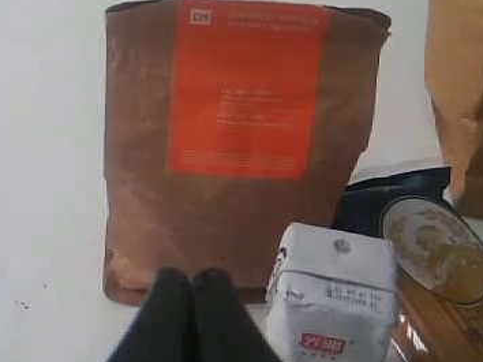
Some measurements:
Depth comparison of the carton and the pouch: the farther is the pouch.
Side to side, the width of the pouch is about 11.9 centimeters.
